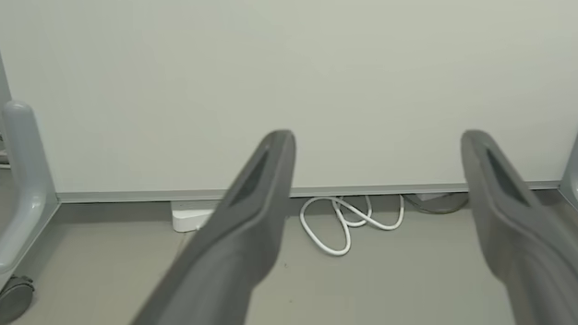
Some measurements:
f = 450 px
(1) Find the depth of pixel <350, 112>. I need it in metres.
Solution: 0.738 m
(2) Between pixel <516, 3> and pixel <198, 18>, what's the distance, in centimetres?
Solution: 47.7 cm
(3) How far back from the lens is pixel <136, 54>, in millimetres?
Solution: 693 mm
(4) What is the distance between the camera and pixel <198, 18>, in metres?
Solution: 0.659 m
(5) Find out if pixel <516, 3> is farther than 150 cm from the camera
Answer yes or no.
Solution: no
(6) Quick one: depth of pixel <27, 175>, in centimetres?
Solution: 79.1 cm
